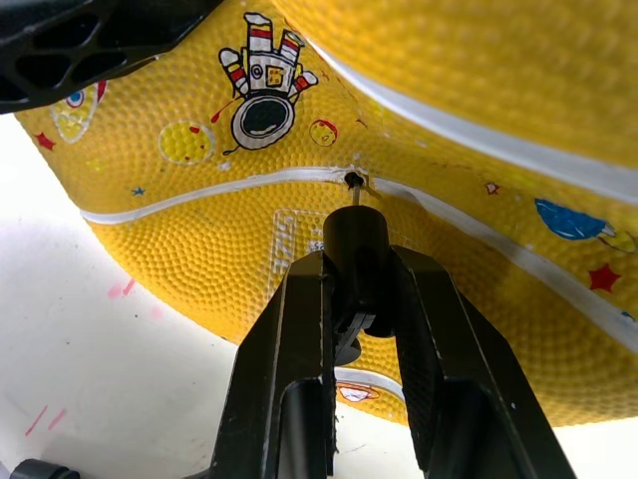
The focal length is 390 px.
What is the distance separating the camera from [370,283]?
88 millimetres

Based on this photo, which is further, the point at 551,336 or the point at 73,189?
the point at 73,189

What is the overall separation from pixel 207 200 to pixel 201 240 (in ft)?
0.041

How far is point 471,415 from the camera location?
61mm

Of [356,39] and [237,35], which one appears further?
[237,35]

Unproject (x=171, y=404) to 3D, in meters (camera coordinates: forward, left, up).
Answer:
(0.206, 0.078, -0.090)

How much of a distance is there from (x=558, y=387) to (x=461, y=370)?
0.117 feet

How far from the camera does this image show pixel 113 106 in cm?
9.2

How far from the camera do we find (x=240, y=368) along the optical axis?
0.064 meters

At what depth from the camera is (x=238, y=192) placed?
4.64 inches

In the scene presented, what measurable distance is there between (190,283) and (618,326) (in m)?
0.106

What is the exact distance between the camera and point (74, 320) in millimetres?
226

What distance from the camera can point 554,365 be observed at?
3.18 inches

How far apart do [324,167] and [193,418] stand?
15.9 cm

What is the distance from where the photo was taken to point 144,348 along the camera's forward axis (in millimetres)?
213

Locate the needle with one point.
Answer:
[356,240]

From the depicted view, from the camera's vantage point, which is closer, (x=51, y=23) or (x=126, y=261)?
(x=51, y=23)

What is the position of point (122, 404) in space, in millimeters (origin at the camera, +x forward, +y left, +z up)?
(214, 109, -94)
